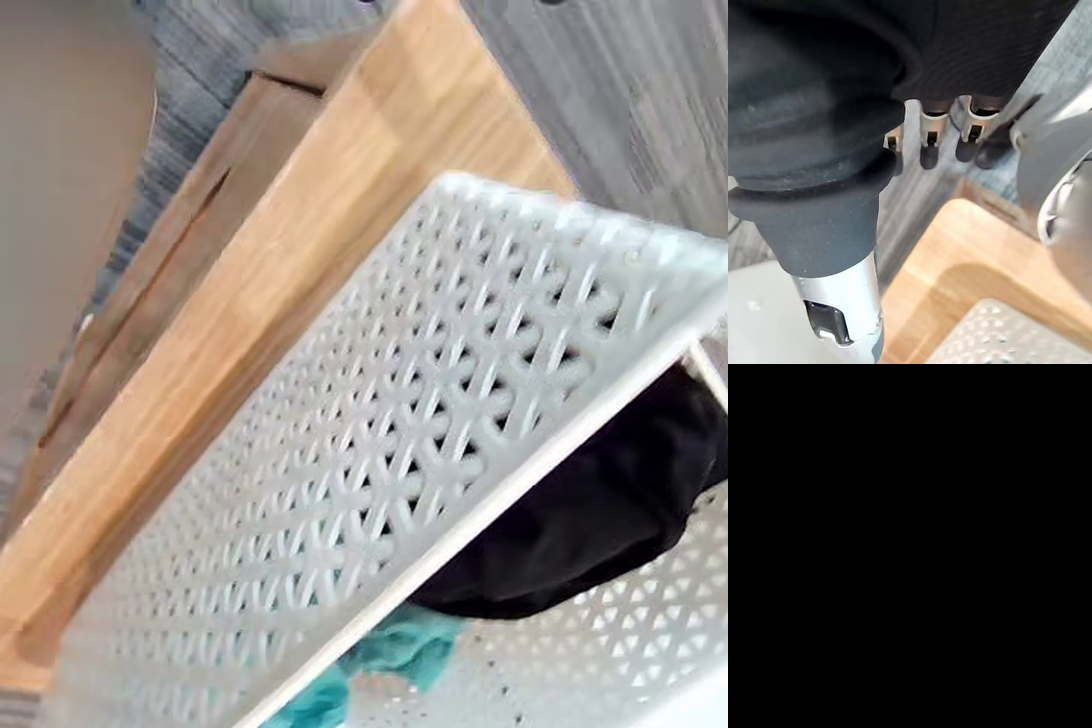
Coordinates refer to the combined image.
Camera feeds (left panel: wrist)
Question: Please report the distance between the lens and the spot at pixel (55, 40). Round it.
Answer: about 8 centimetres

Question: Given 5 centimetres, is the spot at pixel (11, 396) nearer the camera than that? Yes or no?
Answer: no

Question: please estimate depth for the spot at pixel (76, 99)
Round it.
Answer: about 9 centimetres

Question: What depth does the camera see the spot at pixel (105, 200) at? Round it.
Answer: about 9 centimetres

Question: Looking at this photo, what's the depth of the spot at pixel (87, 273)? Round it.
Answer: about 10 centimetres

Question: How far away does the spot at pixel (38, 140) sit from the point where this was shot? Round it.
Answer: about 8 centimetres

